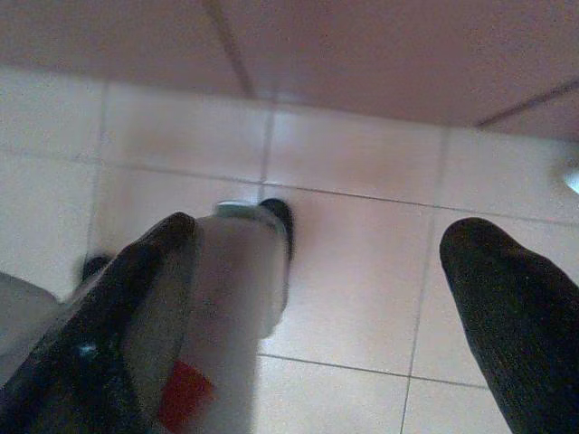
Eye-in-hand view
**Looking at this photo, is point (281,172) or point (521,260) farther from where the picture was taken?**
point (281,172)

**Range to point (445,391)? Report lengths in inches.**
25.0 inches

**Find the depth of point (15,154). Report lengths in inches.**
24.0 inches

**does the camera sit more than 10 inches from point (393,232)**
yes

**Less than 10 inches between the lens and point (396,162)?**
no

**At what distance from the camera does point (377,413) appear? Report lengths in inches.**
25.1 inches

